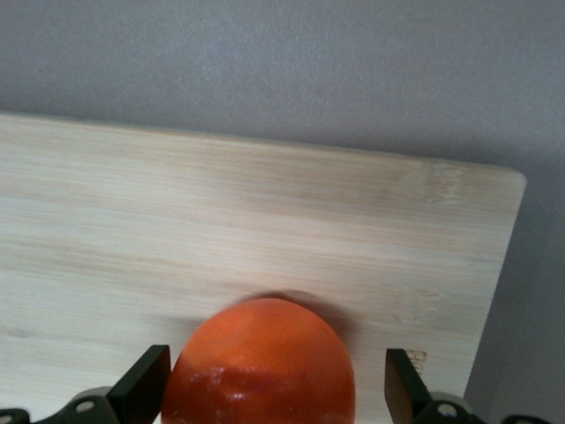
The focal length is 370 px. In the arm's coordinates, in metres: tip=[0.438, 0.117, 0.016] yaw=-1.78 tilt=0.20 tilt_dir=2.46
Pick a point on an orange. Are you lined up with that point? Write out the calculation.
Orange: at (259, 374)
Spot straight below the gripper: (278, 368)
Offset right in the image: about -0.001 m
Offset up in the image: about 0.023 m
Image right, in the arm's axes = (cos(yaw), sin(yaw)) = (cos(-1.78), sin(-1.78)) = (-0.208, -0.978)
Image up, in the arm's axes = (-sin(yaw), cos(yaw)) = (0.978, -0.208)
Move = offset right * image right + offset up * image up = -0.001 * (-0.208, -0.978) + 0.023 * (0.978, -0.208) = (0.023, -0.004) m
New position = tip + move = (0.438, 0.117) + (0.023, -0.004) = (0.461, 0.113) m
Length of the move = sqrt(0.023^2 + (-0.004)^2) = 0.023 m
Lined up (within 0.02 m)? 0.023 >= 0.02, so no
